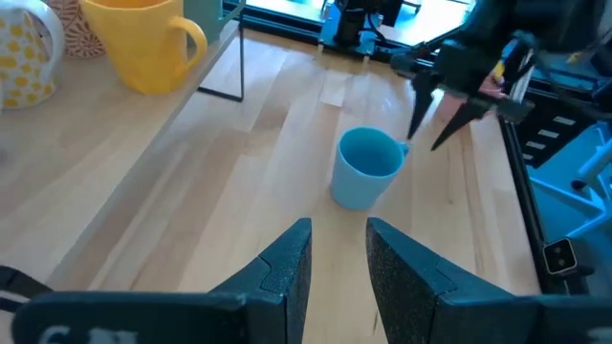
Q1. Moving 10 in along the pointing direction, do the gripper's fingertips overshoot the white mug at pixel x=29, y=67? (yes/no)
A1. yes

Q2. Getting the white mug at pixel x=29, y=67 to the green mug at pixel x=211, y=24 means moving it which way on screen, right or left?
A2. right

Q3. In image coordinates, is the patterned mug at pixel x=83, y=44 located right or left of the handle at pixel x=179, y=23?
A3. left

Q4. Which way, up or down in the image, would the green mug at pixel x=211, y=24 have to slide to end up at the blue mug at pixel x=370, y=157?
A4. down

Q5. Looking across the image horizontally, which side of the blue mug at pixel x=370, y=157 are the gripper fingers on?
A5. left

